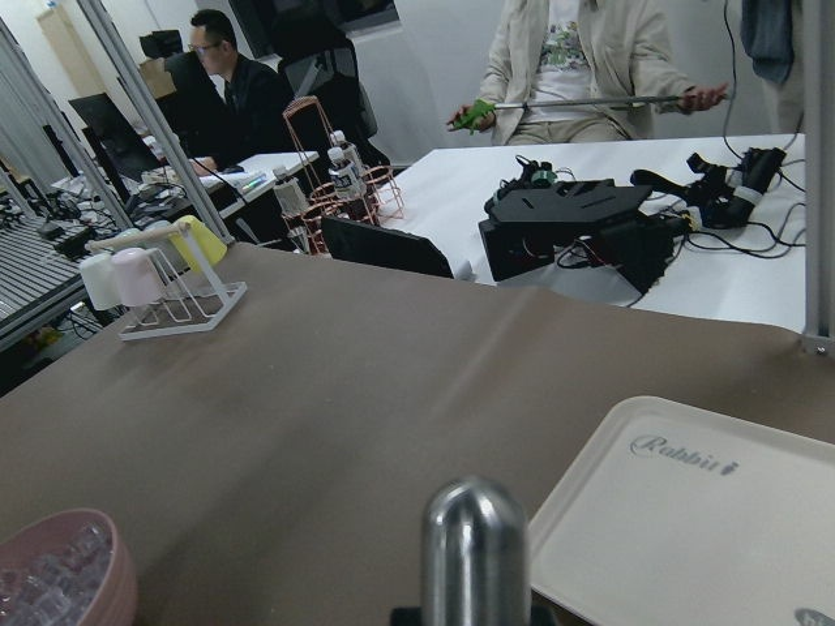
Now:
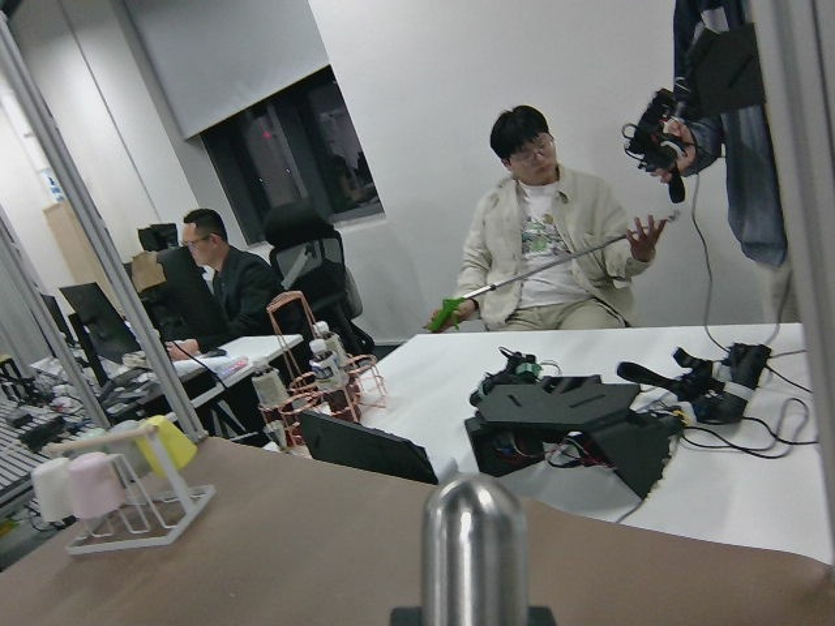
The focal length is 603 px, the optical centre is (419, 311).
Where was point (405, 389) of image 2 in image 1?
[421, 201]
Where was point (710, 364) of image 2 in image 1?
[723, 170]
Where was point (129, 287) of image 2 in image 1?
[148, 95]
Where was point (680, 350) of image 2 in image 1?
[695, 155]
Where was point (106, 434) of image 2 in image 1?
[142, 232]
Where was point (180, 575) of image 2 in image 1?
[224, 354]
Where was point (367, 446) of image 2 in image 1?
[386, 247]
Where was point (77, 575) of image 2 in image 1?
[131, 356]
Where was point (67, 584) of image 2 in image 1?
[123, 363]
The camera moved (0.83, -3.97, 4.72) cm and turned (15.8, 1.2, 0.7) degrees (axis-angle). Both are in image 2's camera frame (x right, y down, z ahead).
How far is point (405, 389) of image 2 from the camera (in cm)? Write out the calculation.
In image 1: (421, 201)
Lens distortion: small
Without the rotation = (421, 201) rotated by (-15.8, -1.2, -0.7) degrees = (408, 369)
Parallax in y = 369 - 389 = -20 px
Pixels from centre = 369 - 311 = 58 px
Depth = (focal length × move down - pixels from centre × move ahead) / parallax = (603 × (-3.97) - 58 × 4.72) / (-20) = (-2393.91 - 273.76) / (-20) = -2667.67 / (-20) = 133.4 cm
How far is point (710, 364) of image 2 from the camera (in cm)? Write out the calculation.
In image 1: (723, 170)
Lens distortion: small
Without the rotation = (723, 170) rotated by (-15.8, -1.2, -0.7) degrees = (699, 336)
Parallax in y = 336 - 364 = -28 px
Pixels from centre = 336 - 311 = 25 px
Depth = (focal length × move down - pixels from centre × move ahead) / parallax = (603 × (-3.97) - 25 × 4.72) / (-28) = (-2393.91 - 118) / (-28) = -2511.91 / (-28) = 89.7 cm
